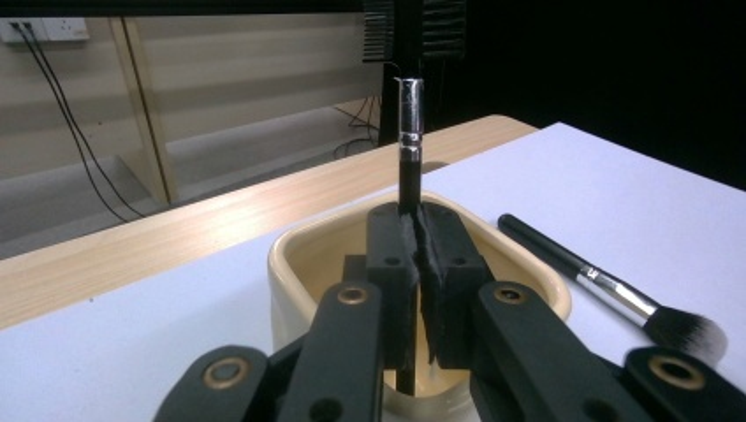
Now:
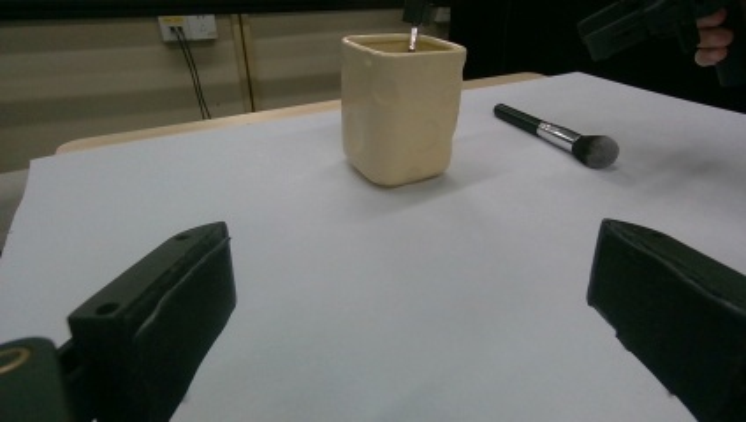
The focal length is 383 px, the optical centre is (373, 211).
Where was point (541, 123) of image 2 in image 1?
[584, 267]
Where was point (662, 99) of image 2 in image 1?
[672, 174]
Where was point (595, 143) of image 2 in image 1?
[696, 337]
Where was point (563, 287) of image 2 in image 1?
out of view
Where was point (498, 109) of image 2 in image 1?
[506, 223]
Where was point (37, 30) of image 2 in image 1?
out of view
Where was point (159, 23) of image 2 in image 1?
out of view
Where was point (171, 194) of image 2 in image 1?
out of view
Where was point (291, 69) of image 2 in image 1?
[196, 77]
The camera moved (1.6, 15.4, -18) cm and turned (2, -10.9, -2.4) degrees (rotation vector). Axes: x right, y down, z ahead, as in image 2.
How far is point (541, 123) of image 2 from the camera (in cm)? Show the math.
In image 1: (584, 267)
Lens distortion: small
Without the rotation = (584, 267) rotated by (-2, 10.9, 2.4) degrees = (690, 301)
Disparity in y = 301 − 123 = 178 px
Pixels from centre = 301 − 211 = 90 px
Depth = (focal length × move down − pixels from centre × move ahead) ÷ disparity = (383 × 15.4 − 90 × (-18)) ÷ 178 = (5898.2 − (-1620)) ÷ 178 = 7518.2 ÷ 178 = 42.2 cm
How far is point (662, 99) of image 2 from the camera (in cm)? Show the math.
In image 1: (672, 174)
Lens distortion: small
Without the rotation = (672, 174) rotated by (-2, 10.9, 2.4) degrees = (812, 198)
Disparity in x = 812 − 662 = 150 px
Pixels from centre = 812 − 373 = 439 px
Depth = (focal length × move right − pixels from centre × move ahead) ÷ disparity = (383 × 1.6 − 439 × (-18)) ÷ 150 = (612.8 − (-7902)) ÷ 150 = 8514.8 ÷ 150 = 56.8 cm
